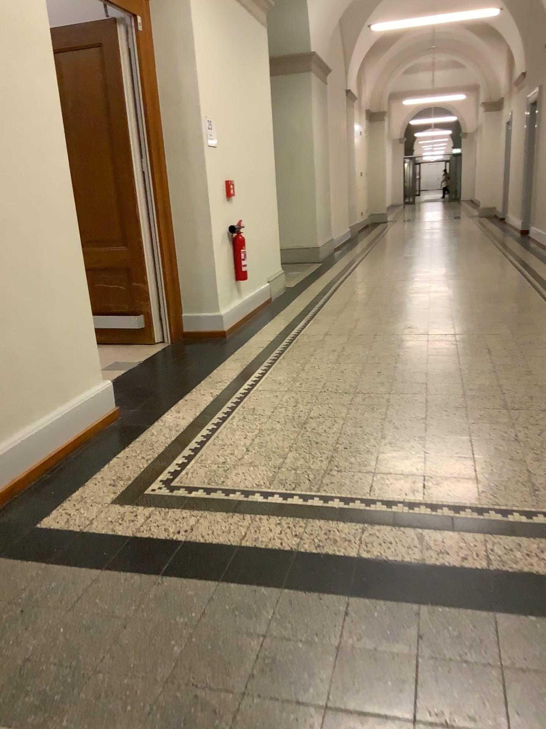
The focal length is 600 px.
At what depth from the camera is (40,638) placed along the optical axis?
1.66 metres

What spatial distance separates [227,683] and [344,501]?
0.95 metres

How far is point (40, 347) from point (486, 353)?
9.22 ft

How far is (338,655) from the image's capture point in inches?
60.7

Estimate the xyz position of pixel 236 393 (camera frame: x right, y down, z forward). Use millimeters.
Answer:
(-215, 220, 3633)

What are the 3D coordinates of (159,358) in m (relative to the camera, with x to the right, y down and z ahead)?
(-0.85, 0.02, 4.53)

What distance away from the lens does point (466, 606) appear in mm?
1692

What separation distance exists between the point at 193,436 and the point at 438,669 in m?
1.78

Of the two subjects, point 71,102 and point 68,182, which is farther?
point 71,102

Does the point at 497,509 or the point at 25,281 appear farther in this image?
the point at 25,281

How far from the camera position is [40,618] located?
175 centimetres

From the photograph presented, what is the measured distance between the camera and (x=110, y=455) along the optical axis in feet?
9.31

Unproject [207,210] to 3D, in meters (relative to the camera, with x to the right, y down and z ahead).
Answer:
(-0.51, -1.16, 4.82)

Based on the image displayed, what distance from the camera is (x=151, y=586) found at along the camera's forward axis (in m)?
1.86

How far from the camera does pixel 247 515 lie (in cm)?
224

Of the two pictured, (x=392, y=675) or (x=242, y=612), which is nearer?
(x=392, y=675)

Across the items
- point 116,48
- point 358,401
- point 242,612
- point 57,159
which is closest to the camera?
point 242,612

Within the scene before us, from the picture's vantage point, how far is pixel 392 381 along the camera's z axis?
11.9ft

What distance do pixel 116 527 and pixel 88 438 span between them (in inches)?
36.7

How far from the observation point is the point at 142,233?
4.69 metres

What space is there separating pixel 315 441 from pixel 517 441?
0.91 m

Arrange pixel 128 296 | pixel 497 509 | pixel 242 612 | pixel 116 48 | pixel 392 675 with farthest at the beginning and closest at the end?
pixel 128 296
pixel 116 48
pixel 497 509
pixel 242 612
pixel 392 675

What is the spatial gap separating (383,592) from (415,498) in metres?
0.58
